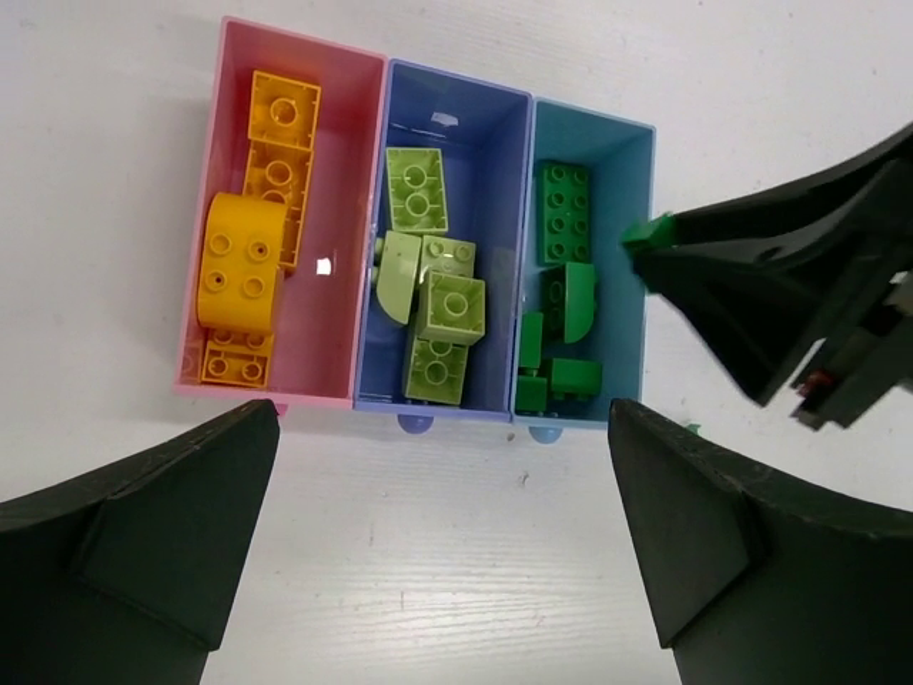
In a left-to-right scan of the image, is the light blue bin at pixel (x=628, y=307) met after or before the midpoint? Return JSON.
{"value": "after"}
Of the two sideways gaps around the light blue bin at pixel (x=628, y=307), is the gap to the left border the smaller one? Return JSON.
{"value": "no"}
